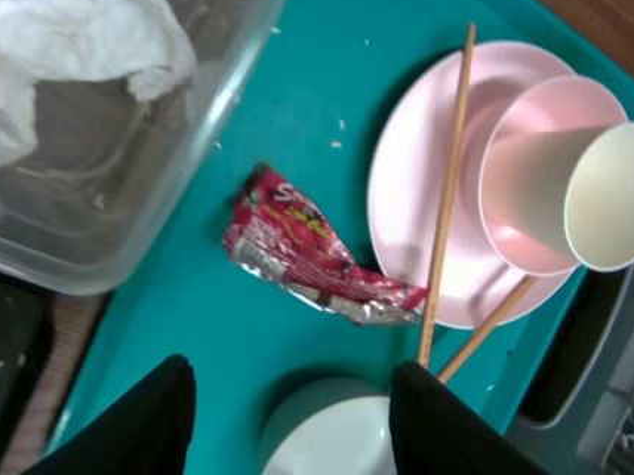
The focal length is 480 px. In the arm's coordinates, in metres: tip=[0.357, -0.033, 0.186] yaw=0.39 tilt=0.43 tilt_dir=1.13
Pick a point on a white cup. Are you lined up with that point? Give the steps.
White cup: pixel (578, 187)
Where the gripper would land: (186, 213)
Gap right in the image ≈ 0.187 m
Gap up in the image ≈ 0.021 m
Image right, in the arm's axes = (cos(yaw), sin(yaw)) = (cos(0.39), sin(0.39)) = (0.925, 0.380)
Image up, in the arm's axes = (-sin(yaw), cos(yaw)) = (-0.380, 0.925)
Move = gap right × image right + gap up × image up = 0.187 × (0.925, 0.380) + 0.021 × (-0.380, 0.925) = (0.165, 0.090) m
Goal = tip + move = (0.357, -0.033) + (0.165, 0.090) = (0.522, 0.057) m
Distance to move = √(0.165² + 0.090²) = 0.188 m
Lined up (within 0.02 m)? 0.188 ≥ 0.02, so no
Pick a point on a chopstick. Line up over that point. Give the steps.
Chopstick: pixel (443, 228)
Where the gripper would land: (186, 213)
Gap right in the image ≈ 0.147 m
Gap up in the image ≈ -0.010 m
Image right, in the arm's axes = (cos(yaw), sin(yaw)) = (cos(0.39), sin(0.39)) = (0.925, 0.380)
Image up, in the arm's axes = (-sin(yaw), cos(yaw)) = (-0.380, 0.925)
Move = gap right × image right + gap up × image up = 0.147 × (0.925, 0.380) + (-0.010) × (-0.380, 0.925) = (0.140, 0.047) m
Goal = tip + move = (0.357, -0.033) + (0.140, 0.047) = (0.497, 0.014) m
Distance to move = √(0.140² + 0.047²) = 0.148 m
Lined up already (within 0.02 m)? 0.148 ≥ 0.02, so no
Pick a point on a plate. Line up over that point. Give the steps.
Plate: pixel (511, 65)
Where the gripper would land: (186, 213)
Gap right in the image ≈ 0.199 m
Gap up in the image ≈ 0.089 m
Image right, in the arm's axes = (cos(yaw), sin(yaw)) = (cos(0.39), sin(0.39)) = (0.925, 0.380)
Image up, in the arm's axes = (-sin(yaw), cos(yaw)) = (-0.380, 0.925)
Move = gap right × image right + gap up × image up = 0.199 × (0.925, 0.380) + 0.089 × (-0.380, 0.925) = (0.150, 0.158) m
Goal = tip + move = (0.357, -0.033) + (0.150, 0.158) = (0.507, 0.125) m
Distance to move = √(0.150² + 0.158²) = 0.218 m
Lined up already (within 0.02 m)? 0.218 ≥ 0.02, so no
